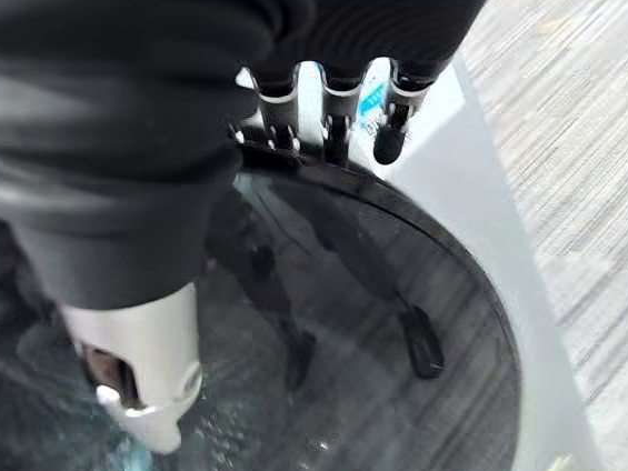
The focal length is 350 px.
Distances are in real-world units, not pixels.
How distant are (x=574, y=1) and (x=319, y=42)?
1.367m

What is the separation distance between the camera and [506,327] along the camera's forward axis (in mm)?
204

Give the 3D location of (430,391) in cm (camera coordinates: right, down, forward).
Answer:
(7.3, 9.8, 21.7)

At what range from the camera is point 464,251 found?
183 millimetres

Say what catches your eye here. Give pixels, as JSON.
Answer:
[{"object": "door", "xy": [357, 349]}]

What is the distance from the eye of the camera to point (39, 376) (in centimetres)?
16.6

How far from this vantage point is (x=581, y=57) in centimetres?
94.7

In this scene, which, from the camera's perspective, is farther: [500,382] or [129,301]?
[500,382]

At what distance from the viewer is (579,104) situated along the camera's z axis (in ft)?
2.737

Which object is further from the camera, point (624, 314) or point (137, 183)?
point (624, 314)

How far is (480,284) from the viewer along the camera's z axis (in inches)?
7.59

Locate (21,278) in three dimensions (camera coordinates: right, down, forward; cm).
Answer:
(-12.1, 1.8, 14.3)

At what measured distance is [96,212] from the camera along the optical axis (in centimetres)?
5.3

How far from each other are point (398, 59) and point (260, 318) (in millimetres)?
140

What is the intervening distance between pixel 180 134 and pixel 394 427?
22.9 cm

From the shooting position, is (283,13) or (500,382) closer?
(283,13)

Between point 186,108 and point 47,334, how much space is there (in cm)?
16.1

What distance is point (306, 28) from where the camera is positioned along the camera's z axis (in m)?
0.067
